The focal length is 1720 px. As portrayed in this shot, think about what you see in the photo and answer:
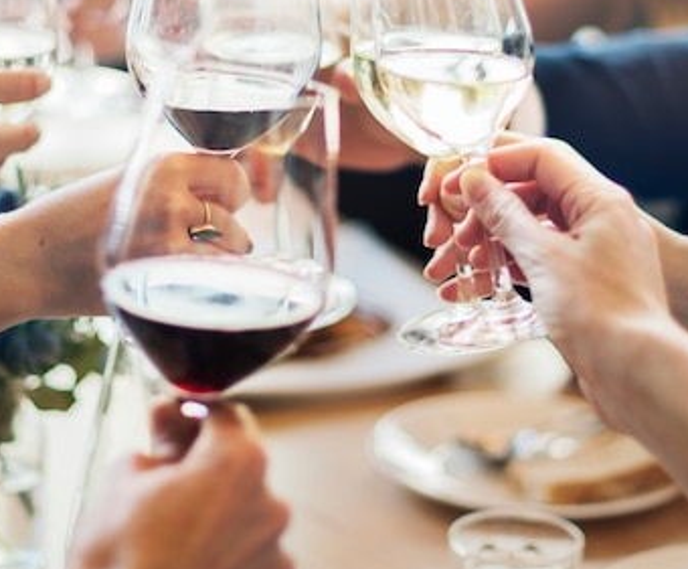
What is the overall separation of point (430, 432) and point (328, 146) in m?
0.70

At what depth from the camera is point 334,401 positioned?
152 centimetres

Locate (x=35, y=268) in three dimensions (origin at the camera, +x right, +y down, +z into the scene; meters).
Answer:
(-0.19, -0.01, 1.06)

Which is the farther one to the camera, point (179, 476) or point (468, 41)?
point (468, 41)

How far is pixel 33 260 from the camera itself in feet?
3.49

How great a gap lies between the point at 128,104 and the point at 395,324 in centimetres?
59

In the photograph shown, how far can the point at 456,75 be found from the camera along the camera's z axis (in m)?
1.03

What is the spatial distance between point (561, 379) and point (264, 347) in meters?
0.85

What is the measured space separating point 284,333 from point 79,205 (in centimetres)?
33

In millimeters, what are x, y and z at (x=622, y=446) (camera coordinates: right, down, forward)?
(225, 131, 1392)

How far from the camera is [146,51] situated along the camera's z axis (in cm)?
107

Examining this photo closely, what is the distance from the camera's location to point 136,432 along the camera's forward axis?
1.20 meters

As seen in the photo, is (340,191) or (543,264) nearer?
(543,264)

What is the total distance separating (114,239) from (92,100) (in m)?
1.39

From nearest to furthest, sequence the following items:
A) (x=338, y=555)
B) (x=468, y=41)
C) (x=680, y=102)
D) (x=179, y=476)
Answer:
(x=179, y=476) → (x=468, y=41) → (x=338, y=555) → (x=680, y=102)

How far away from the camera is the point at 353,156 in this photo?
1384mm

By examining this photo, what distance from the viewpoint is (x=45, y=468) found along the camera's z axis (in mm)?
1271

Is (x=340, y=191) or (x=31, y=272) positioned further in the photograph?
(x=340, y=191)

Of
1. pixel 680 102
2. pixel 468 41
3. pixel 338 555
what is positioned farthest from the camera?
pixel 680 102

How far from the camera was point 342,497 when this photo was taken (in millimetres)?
1348

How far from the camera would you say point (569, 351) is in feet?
2.72

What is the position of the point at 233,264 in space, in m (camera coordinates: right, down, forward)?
(-0.05, -0.01, 0.76)

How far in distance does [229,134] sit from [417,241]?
135cm
